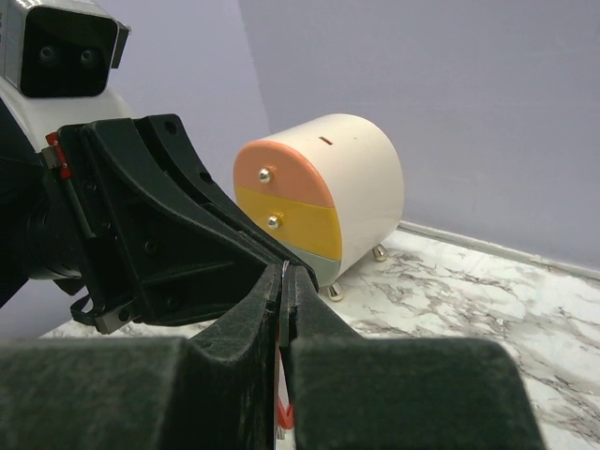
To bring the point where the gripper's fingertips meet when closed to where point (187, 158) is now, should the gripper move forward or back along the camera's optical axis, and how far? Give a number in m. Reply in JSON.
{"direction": "forward", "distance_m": 0.042}

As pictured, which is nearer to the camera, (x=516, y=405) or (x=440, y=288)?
(x=516, y=405)

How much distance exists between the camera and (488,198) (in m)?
0.623

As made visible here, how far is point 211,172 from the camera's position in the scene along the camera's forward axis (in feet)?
2.803

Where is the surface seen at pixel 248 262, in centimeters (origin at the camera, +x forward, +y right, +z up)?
(16.4, -2.3, -1.6)

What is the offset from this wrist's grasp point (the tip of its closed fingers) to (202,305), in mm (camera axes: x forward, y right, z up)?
(35, -43, -21)

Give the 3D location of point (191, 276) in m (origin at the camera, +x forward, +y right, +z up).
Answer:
(0.173, -0.052, -0.023)

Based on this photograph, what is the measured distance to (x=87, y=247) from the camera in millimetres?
173

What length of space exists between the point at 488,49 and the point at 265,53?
490mm

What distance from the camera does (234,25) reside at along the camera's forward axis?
0.821 m

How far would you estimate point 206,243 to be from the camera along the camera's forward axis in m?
0.171

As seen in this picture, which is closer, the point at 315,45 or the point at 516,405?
the point at 516,405

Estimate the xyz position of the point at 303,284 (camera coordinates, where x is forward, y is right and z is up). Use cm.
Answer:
(11.8, 0.0, -1.8)

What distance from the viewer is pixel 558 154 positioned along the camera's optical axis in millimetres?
520

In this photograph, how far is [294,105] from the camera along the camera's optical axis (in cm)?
84.7

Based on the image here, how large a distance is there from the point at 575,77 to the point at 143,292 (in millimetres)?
563

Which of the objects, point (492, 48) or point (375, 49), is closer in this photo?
point (492, 48)

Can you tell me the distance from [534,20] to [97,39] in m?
0.528

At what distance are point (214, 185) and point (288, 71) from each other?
2.293 feet

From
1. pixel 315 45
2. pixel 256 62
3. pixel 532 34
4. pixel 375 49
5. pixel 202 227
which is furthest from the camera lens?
pixel 256 62

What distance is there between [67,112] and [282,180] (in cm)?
35.2

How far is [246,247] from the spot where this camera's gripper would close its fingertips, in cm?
2.5

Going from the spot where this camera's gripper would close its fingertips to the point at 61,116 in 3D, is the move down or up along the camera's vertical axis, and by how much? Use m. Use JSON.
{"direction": "up", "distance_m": 0.070}

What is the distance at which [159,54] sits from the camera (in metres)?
0.721

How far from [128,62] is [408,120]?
0.529 meters

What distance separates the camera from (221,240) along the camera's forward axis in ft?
0.538

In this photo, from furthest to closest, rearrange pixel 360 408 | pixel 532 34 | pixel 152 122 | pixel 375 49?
1. pixel 375 49
2. pixel 532 34
3. pixel 152 122
4. pixel 360 408
